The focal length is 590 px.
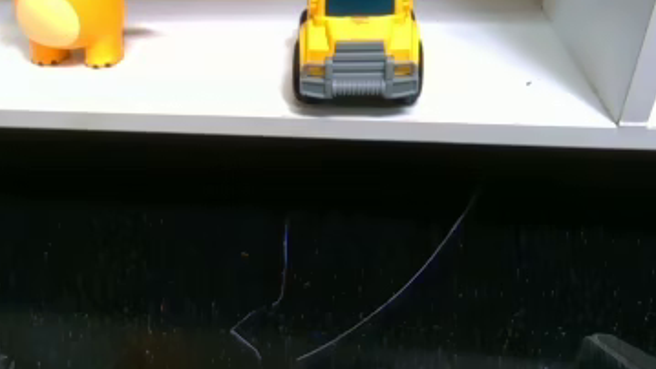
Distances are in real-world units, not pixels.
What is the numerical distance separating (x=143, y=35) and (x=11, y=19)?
0.126 meters

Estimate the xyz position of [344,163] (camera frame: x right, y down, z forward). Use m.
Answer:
(0.010, -0.015, 0.430)

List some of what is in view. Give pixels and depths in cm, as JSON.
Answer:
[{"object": "yellow truck", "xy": [359, 21], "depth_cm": 27.6}]

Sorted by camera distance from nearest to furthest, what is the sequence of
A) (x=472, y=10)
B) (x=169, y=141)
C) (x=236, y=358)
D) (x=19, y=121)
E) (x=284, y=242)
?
(x=236, y=358), (x=19, y=121), (x=284, y=242), (x=472, y=10), (x=169, y=141)

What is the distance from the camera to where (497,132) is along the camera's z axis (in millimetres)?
296

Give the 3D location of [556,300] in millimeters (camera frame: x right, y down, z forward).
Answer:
(115, 60, 320)

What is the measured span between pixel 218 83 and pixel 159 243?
0.105m

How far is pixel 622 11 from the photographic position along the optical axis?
292mm

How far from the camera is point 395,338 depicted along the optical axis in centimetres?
29.6

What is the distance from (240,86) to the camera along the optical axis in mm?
326

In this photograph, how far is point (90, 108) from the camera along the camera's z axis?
306 millimetres

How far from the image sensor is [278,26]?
40.4 cm

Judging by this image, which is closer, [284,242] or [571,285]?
[571,285]

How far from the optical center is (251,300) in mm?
316

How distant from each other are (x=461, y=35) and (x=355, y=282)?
0.171 metres

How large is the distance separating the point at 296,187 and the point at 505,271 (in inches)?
5.61

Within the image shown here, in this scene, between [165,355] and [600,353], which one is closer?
[600,353]

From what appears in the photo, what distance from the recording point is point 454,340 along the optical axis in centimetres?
29.6
